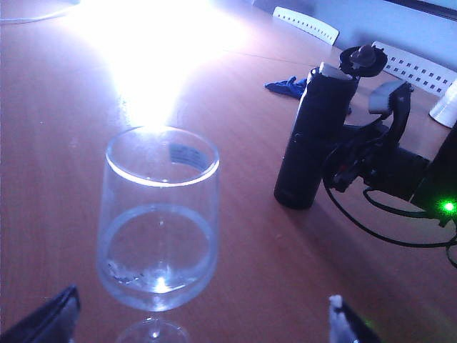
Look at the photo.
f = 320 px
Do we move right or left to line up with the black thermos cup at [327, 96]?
right

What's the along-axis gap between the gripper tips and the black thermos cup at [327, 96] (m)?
0.32 m

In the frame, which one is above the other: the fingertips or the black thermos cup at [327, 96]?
the black thermos cup at [327, 96]

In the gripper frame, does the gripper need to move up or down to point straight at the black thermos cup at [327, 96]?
down

